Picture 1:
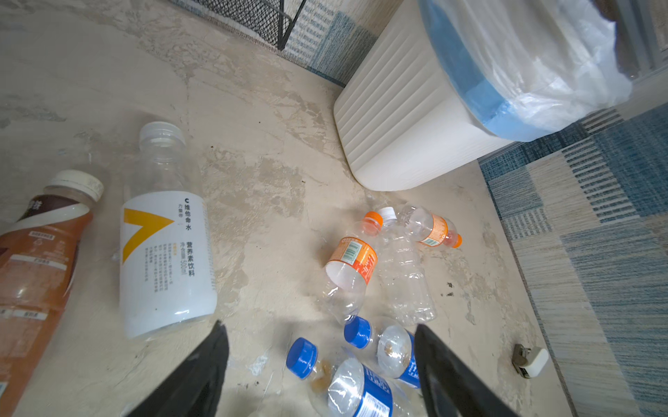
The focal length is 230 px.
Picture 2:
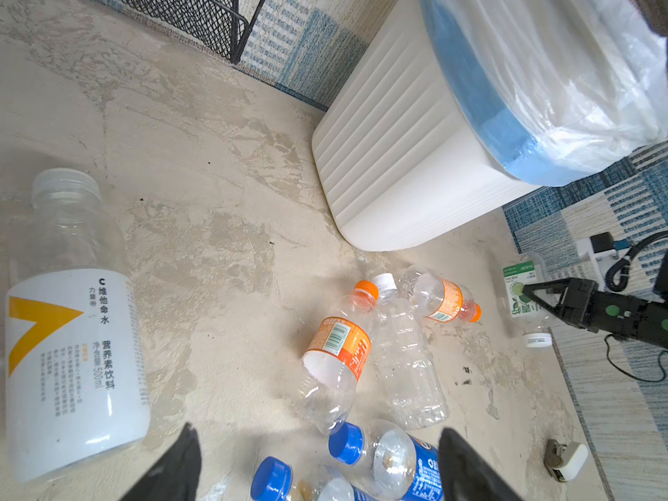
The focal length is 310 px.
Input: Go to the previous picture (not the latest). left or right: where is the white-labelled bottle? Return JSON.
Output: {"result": "left"}
